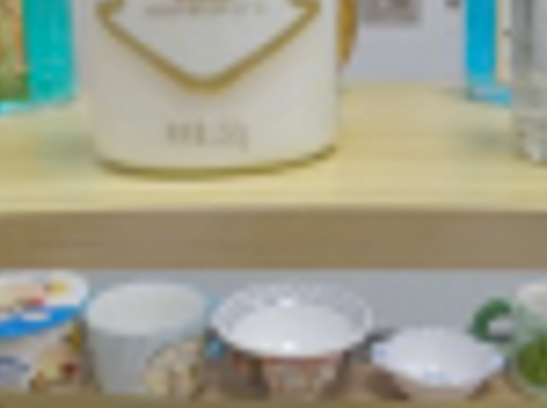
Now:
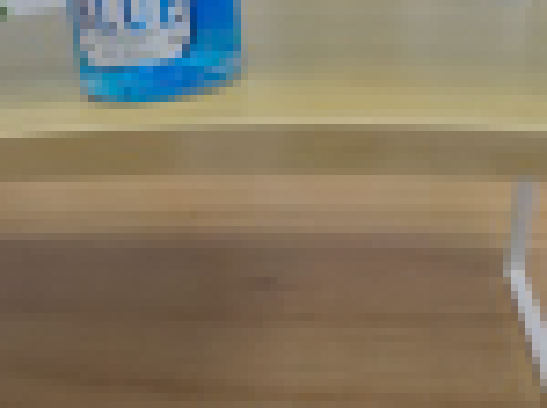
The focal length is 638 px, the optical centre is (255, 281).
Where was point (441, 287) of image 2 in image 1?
out of view
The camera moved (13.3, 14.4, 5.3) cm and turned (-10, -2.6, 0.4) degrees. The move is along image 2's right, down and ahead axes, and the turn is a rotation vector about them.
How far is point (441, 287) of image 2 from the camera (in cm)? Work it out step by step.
Match in image 1: out of view, so can't triangulate
Depth by eye ≈ 34.6 cm
